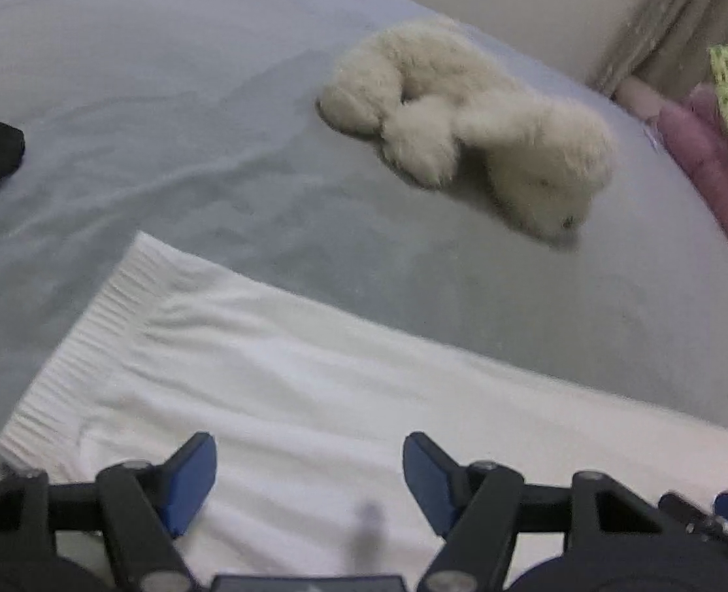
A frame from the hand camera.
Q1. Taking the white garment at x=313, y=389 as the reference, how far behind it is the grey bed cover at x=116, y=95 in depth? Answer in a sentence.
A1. The extra depth of the grey bed cover at x=116, y=95 over the white garment at x=313, y=389 is 130mm.

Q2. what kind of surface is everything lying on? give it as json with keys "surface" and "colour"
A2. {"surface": "bed sheet", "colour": "grey"}

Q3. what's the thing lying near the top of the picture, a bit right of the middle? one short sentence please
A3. it's a fluffy cream-coloured stuffed animal.

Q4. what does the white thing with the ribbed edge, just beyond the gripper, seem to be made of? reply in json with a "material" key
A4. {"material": "fabric"}

